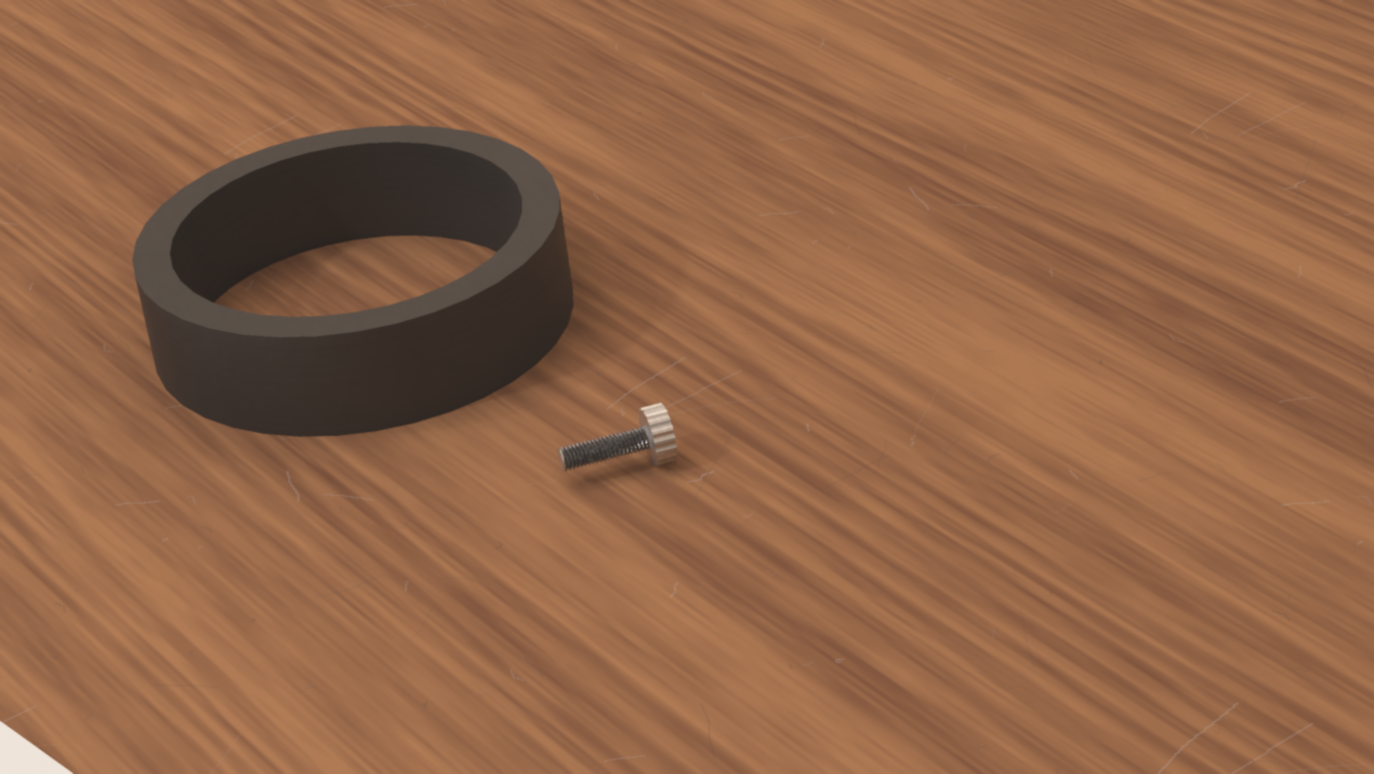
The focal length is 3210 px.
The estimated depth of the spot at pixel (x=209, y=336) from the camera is 65.6 cm.
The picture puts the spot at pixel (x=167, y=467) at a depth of 65.6 cm.
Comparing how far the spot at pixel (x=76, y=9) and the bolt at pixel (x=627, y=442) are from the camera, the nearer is the bolt at pixel (x=627, y=442).
